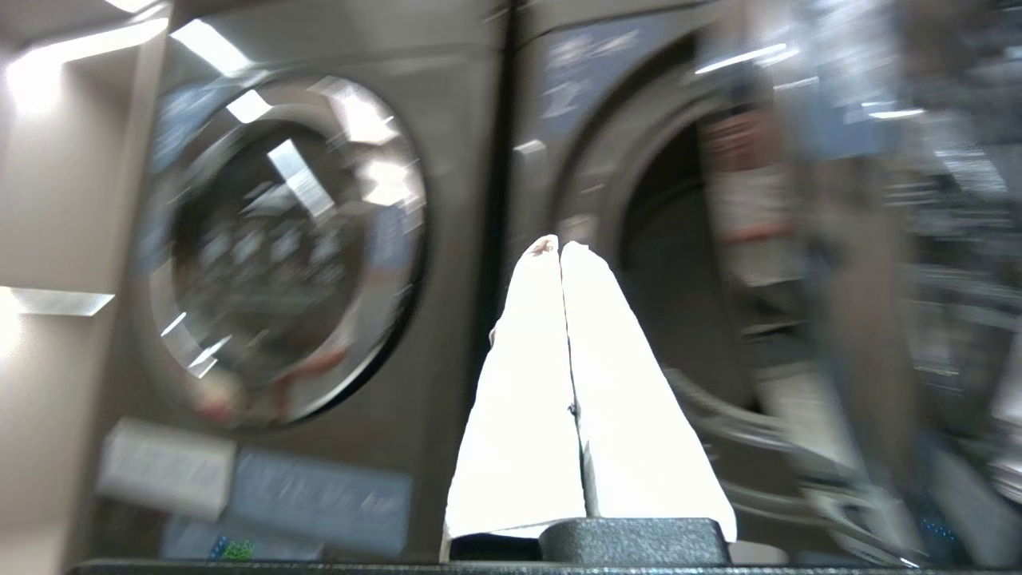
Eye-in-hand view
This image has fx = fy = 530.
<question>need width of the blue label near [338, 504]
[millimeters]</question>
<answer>104</answer>
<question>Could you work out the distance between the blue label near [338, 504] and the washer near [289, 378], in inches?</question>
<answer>8.3</answer>
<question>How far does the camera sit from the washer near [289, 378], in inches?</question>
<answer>31.7</answer>
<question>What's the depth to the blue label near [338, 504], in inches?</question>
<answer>28.2</answer>
